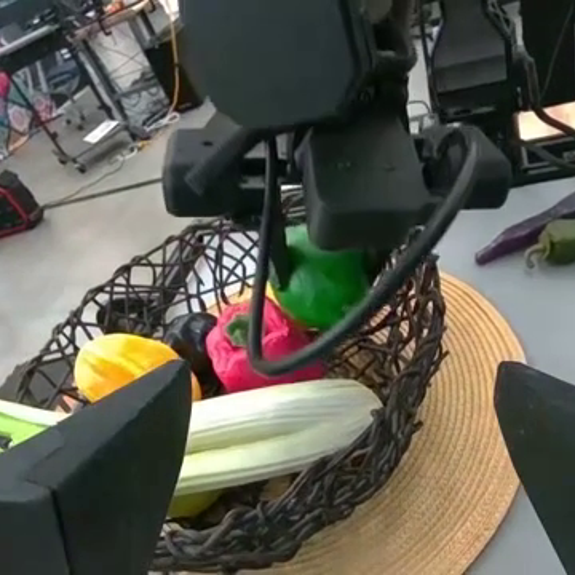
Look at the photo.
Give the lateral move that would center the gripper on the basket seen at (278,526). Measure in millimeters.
20 millimetres to the left
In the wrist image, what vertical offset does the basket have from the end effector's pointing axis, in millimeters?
132 millimetres down
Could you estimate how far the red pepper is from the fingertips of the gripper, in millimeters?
242 millimetres
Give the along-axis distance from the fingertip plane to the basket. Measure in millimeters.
95 millimetres
